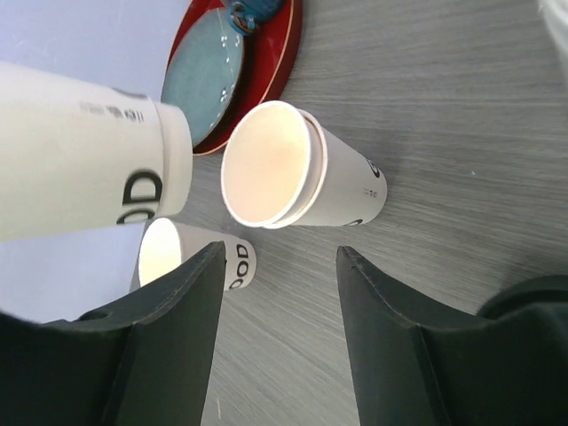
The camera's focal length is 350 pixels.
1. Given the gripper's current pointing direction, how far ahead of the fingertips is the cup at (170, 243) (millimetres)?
about 131 millimetres
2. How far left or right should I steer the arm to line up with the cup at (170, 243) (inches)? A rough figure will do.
5 inches to the left
